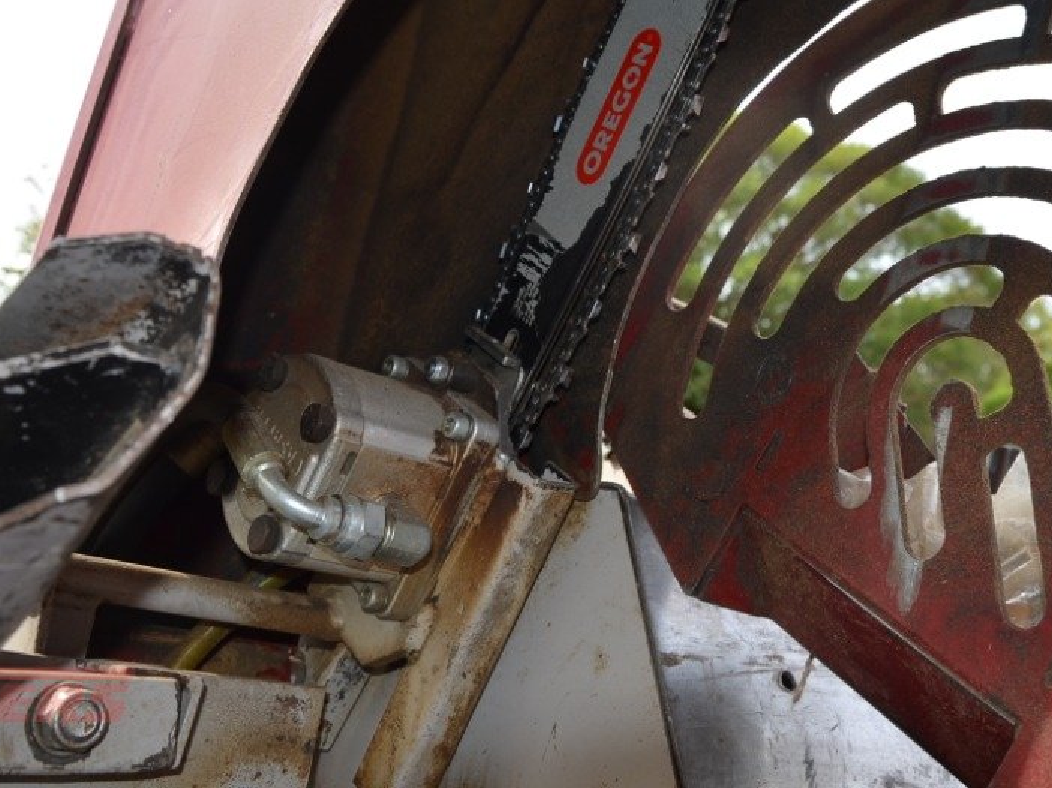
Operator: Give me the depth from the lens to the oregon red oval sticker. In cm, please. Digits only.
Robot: 104.1
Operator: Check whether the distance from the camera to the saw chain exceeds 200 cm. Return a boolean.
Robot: False
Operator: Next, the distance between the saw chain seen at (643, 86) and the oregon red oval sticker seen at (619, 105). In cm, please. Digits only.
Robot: 1.9
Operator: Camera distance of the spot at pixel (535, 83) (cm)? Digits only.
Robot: 109.4
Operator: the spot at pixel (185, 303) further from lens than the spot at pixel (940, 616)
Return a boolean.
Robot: False
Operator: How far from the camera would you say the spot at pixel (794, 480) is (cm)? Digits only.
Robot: 101.5
